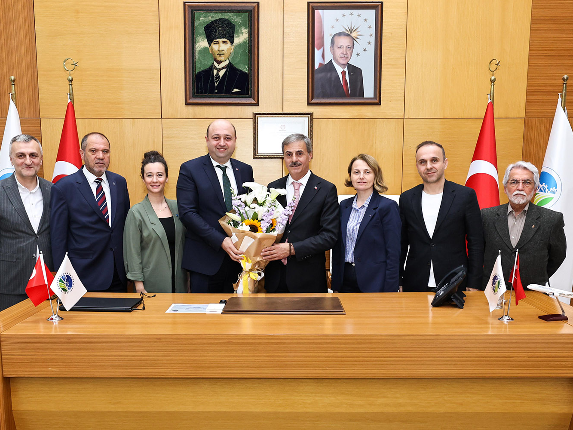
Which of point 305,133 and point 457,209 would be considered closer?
point 457,209

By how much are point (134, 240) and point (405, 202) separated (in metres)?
1.74

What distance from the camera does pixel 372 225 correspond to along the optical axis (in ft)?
8.30

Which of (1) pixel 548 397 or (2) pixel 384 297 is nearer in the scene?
(1) pixel 548 397

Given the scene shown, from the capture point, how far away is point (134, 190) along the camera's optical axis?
13.3ft

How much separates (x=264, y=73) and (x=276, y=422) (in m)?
3.22

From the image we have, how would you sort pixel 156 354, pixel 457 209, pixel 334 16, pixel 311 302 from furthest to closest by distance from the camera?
pixel 334 16 → pixel 457 209 → pixel 311 302 → pixel 156 354

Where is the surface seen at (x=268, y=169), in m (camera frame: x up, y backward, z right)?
(0.46, -4.07, -0.18)

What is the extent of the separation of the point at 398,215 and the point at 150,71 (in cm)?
276

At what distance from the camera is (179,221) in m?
2.75

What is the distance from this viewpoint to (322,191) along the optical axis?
259cm

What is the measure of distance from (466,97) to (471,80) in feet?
0.55

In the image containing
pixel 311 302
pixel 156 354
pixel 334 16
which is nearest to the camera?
pixel 156 354

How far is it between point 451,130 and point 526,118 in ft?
2.41

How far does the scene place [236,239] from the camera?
6.91 ft

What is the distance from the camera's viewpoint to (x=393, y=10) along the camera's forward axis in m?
3.89

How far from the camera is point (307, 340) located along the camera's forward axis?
146cm

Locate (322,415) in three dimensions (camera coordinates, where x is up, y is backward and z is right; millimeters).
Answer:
(-742, -1516, 134)

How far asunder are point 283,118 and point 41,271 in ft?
9.11

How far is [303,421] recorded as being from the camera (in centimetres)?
152

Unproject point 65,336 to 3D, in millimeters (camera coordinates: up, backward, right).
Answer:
(-433, -1446, -789)

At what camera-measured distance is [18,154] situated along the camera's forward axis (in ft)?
8.10

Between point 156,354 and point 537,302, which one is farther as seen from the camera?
point 537,302
